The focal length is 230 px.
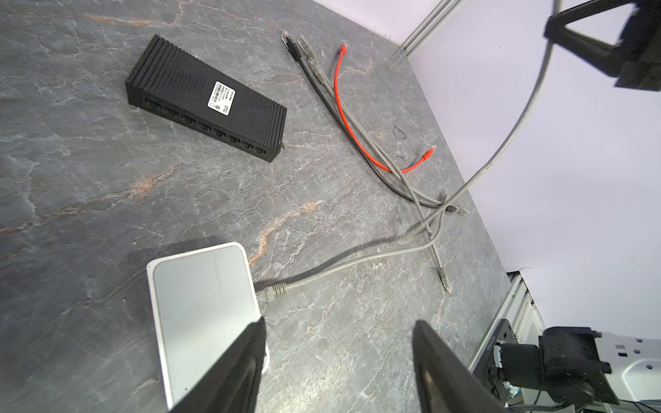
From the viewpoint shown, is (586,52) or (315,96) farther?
(315,96)

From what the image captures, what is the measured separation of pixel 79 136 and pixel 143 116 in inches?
1.91

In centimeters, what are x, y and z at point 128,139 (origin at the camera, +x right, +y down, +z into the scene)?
(-18.3, -5.2, 20.6)

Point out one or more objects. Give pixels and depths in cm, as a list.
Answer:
- white switch [203,304]: 17.9 cm

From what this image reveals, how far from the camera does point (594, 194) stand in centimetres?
52.5

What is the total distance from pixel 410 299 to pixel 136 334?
12.54 inches

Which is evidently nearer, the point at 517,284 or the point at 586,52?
the point at 586,52

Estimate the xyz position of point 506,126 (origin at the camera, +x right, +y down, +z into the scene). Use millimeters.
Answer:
(457, -191, 619)

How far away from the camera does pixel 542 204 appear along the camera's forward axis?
1.935ft

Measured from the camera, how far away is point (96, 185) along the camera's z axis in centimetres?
18.3

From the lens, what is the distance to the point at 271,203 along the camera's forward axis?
0.267 m

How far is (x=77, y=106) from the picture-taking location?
192 mm

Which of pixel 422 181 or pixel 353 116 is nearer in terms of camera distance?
pixel 353 116

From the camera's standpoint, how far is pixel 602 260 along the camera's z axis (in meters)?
0.533

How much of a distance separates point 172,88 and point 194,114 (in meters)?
0.028

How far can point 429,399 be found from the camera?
0.261ft

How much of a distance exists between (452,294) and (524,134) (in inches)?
17.90

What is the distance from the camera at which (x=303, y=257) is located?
26.8cm
